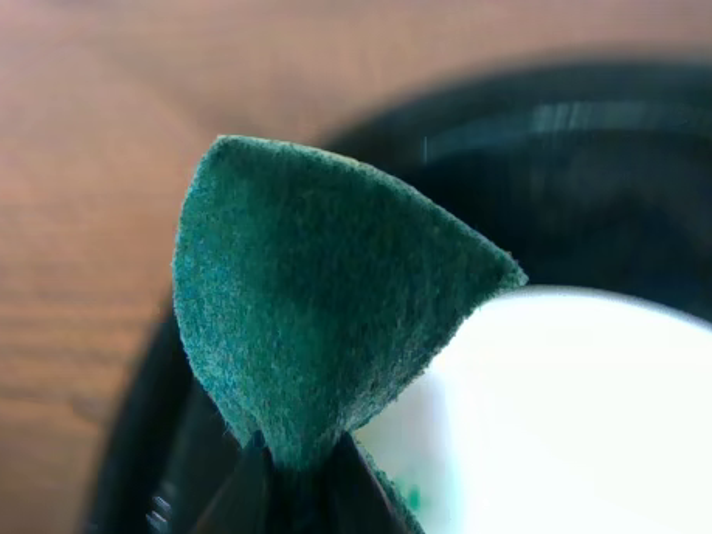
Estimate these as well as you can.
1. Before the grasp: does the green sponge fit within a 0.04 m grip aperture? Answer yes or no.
No
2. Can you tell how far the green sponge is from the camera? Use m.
0.084
